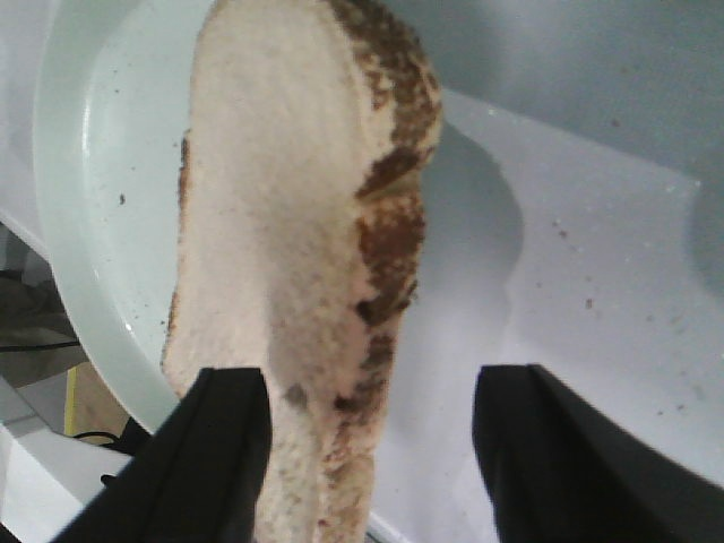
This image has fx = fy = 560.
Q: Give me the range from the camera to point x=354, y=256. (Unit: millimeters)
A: 110 millimeters.
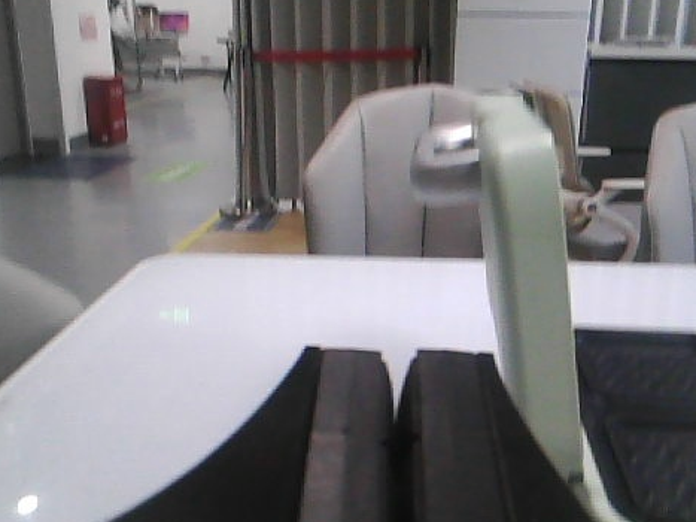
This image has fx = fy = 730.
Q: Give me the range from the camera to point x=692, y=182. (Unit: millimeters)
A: 1302 millimeters.
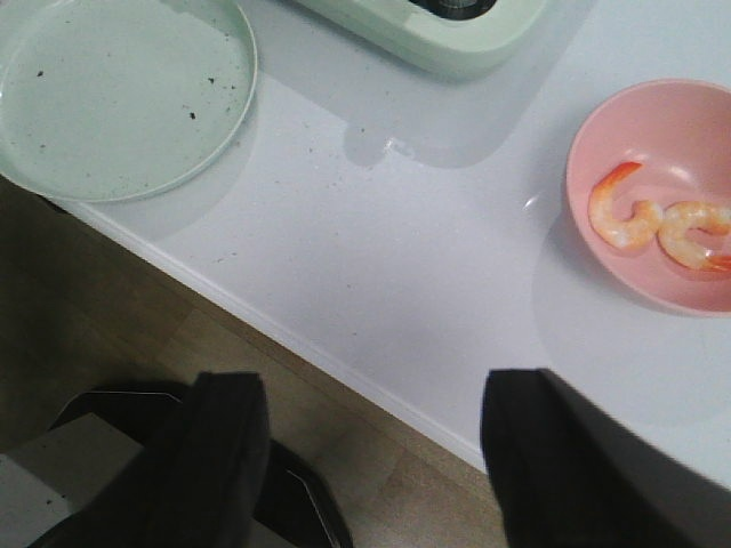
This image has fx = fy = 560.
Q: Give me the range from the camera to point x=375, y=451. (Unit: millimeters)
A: 1093 millimeters.
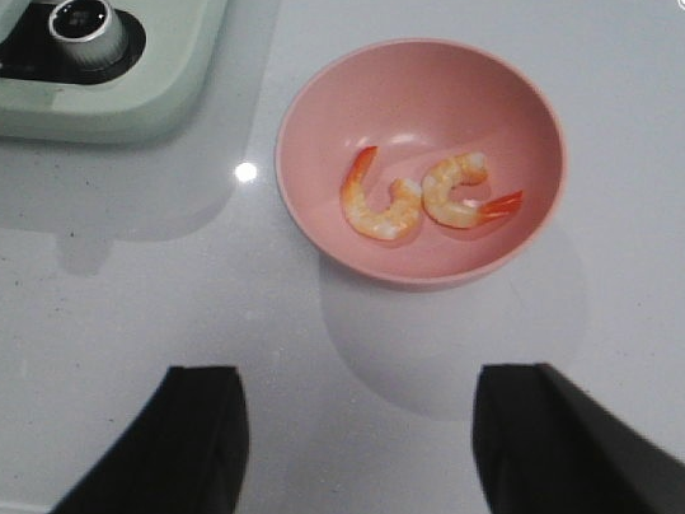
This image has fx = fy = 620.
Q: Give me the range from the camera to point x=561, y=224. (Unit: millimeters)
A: 341 millimeters.
